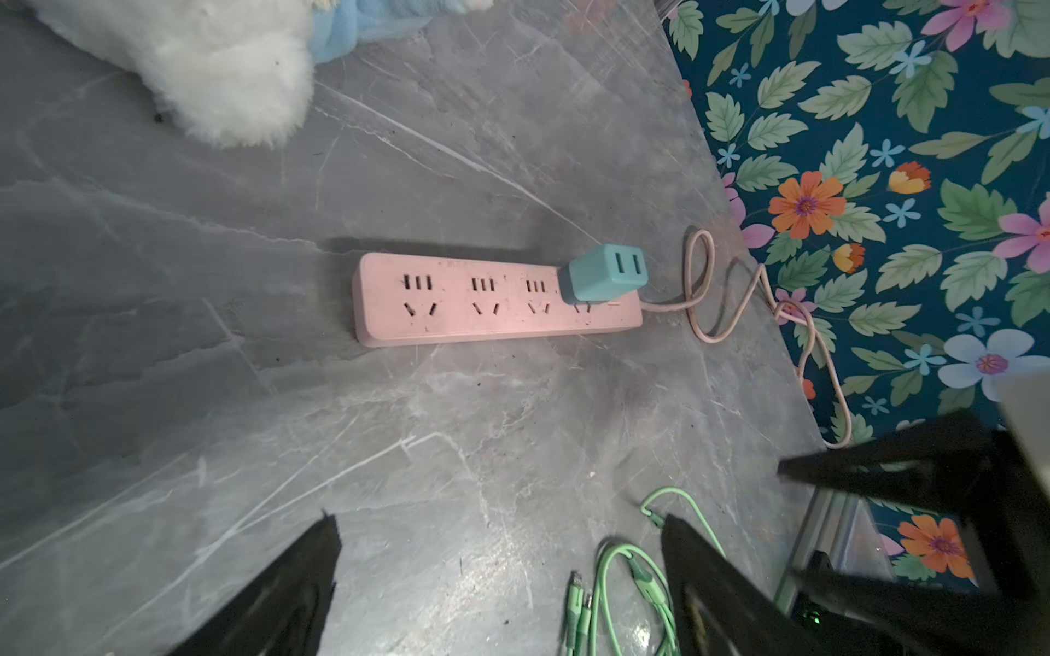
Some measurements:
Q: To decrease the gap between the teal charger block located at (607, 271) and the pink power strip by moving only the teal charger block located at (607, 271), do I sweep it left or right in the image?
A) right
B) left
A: B)
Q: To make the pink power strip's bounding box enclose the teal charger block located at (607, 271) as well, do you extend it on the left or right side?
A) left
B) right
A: B)
